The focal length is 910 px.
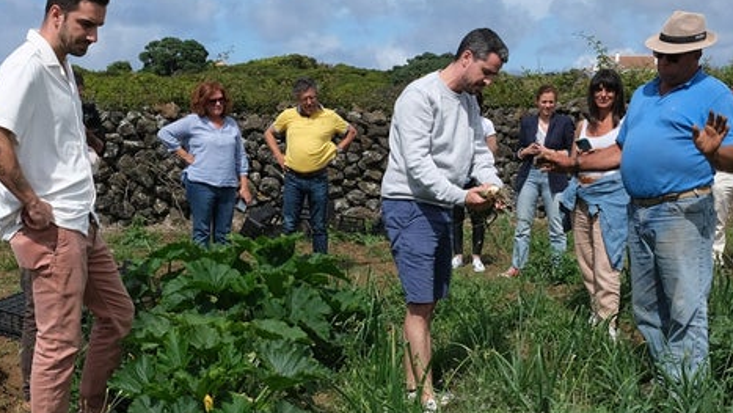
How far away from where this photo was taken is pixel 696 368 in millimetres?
3967

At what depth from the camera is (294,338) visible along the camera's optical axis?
384 cm

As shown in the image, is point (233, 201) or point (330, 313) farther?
point (233, 201)

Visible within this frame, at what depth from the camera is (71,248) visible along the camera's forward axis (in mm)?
3377

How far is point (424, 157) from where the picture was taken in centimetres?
394

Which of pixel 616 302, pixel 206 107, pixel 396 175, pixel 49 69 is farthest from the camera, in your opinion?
pixel 206 107

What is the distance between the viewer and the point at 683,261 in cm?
397

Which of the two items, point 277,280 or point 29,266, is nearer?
point 29,266

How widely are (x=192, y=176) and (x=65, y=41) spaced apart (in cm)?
362

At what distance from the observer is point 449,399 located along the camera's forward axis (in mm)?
4023

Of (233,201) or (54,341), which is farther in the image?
(233,201)

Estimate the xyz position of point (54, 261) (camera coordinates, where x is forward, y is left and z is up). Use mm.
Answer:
(3357, 1161, -204)

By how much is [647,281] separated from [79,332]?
8.21 ft

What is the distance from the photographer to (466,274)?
778cm

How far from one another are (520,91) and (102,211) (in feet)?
19.2

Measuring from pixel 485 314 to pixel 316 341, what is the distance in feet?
2.91

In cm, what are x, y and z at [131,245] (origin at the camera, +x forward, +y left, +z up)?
(994, 258, -43)

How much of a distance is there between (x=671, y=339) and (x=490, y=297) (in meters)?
2.00

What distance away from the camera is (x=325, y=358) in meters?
4.82

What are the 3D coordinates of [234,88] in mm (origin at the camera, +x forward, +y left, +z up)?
(12697, 1826, 1622)

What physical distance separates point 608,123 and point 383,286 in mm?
1749

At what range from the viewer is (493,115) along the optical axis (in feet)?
41.6

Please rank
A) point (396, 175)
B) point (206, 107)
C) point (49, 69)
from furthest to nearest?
point (206, 107) → point (396, 175) → point (49, 69)
